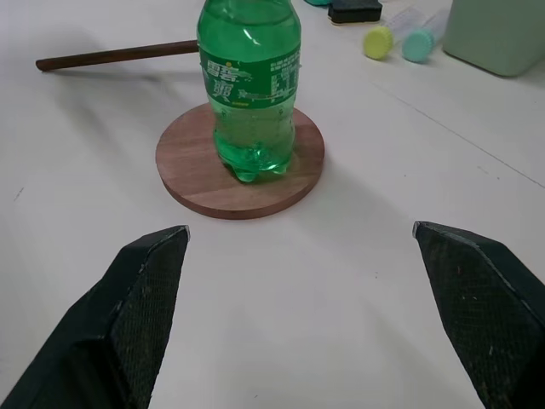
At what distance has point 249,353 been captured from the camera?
182 mm

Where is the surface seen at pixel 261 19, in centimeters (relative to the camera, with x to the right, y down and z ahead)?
(-0.4, -9.8, 17.7)

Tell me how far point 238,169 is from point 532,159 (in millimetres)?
257

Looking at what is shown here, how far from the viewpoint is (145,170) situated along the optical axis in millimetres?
277

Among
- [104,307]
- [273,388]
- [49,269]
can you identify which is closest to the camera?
[104,307]

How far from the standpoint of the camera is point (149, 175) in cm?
27.3

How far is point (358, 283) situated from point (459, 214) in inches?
4.06

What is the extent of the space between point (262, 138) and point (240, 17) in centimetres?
7.7

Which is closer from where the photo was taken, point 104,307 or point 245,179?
point 104,307

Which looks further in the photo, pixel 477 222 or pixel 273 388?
pixel 477 222

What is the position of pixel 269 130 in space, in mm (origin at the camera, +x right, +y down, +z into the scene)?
(1, -49, 226)

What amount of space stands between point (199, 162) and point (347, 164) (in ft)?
0.402

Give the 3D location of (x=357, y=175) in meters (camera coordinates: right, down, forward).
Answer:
(0.073, -0.024, 0.274)

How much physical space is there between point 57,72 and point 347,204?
0.356 metres

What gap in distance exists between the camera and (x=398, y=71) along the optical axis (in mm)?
381

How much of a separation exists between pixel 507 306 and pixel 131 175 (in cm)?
26.5

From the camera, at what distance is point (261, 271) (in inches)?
8.61

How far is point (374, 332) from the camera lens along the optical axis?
189mm

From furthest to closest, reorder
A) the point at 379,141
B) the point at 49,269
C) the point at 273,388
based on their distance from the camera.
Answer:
the point at 379,141
the point at 49,269
the point at 273,388

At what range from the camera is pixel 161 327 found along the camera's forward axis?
0.257ft

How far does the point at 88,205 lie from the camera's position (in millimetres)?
252

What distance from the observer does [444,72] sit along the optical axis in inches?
14.96
